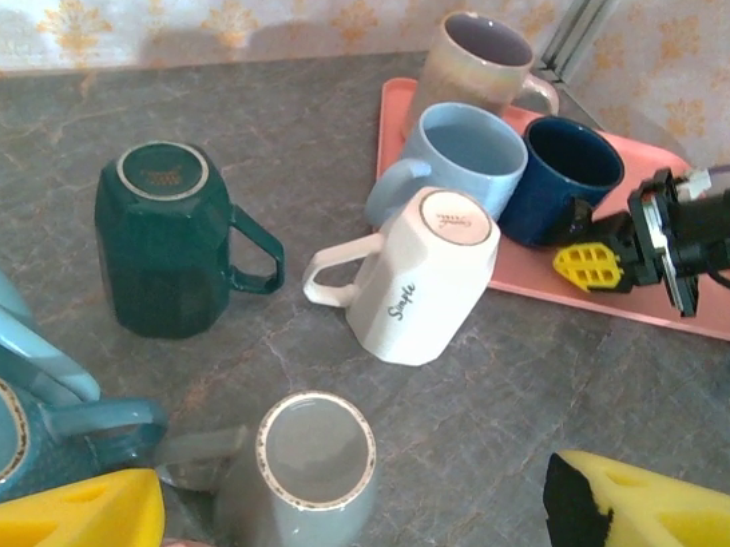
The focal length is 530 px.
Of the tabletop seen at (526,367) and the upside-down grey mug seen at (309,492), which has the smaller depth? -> the upside-down grey mug
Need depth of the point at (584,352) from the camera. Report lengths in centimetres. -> 43.2 centimetres
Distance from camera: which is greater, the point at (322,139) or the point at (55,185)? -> the point at (322,139)
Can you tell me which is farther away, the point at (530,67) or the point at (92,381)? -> the point at (530,67)
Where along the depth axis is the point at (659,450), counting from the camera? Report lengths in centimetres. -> 39.3 centimetres
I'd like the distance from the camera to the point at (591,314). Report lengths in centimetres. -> 46.0 centimetres
